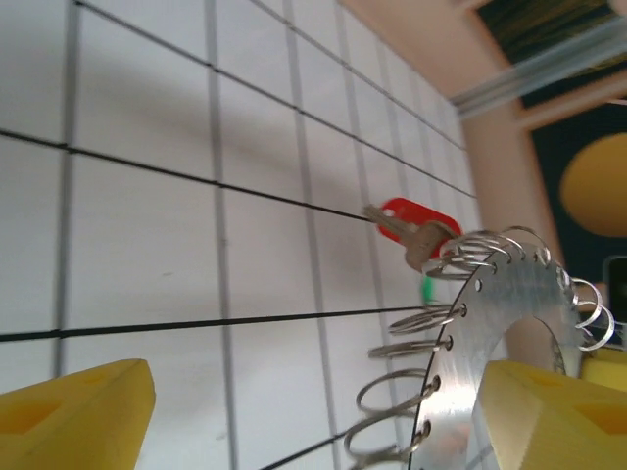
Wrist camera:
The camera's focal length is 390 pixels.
Question: What distance separates the spot at pixel (x=233, y=135) from the camera?
Answer: roughly 31.0 cm

Question: What distance separates the spot at pixel (x=409, y=278) from the camera?
Answer: roughly 47.5 cm

Question: What distance separates the spot at pixel (x=236, y=247) from the camera?
Answer: roughly 28.6 cm

Question: What distance separates the spot at pixel (x=252, y=443) from the camera?
Answer: roughly 25.8 cm

Question: What distance separates the spot at pixel (x=476, y=68) from the camera?
Answer: roughly 73.5 cm

Question: What distance separates the spot at pixel (x=45, y=298) from the camera?
Answer: roughly 18.9 cm

Question: Check whether the distance from the camera to the spot at pixel (x=594, y=161) exceeds 40 cm. Write 1 for yes and 0 for no.
Answer: 1

